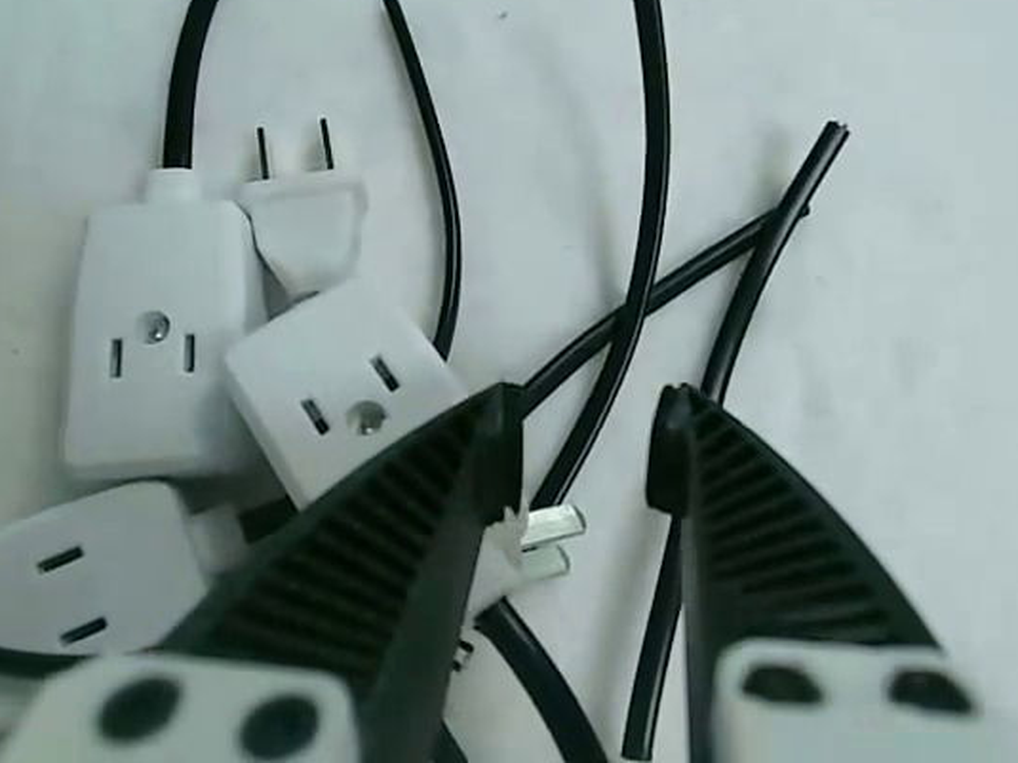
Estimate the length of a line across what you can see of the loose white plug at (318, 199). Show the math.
Physical size ≈ 2.2 cm
Opposite edges: (252, 226), (360, 183)
Apparent size = √((360 − 252)² + (226 − 183)²) = 116 px
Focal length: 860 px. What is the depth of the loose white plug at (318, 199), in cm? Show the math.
Depth = focal length × physical size / apparent size = 860 × 2.2 / 116 = 16.3 cm
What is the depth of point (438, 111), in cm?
18.9
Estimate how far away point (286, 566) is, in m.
0.092
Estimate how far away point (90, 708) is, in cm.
6.8
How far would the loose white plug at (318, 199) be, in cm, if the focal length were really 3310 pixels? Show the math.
Depth = focal length × physical size / apparent size = 3310 × 2.2 / 116 = 62.8 cm
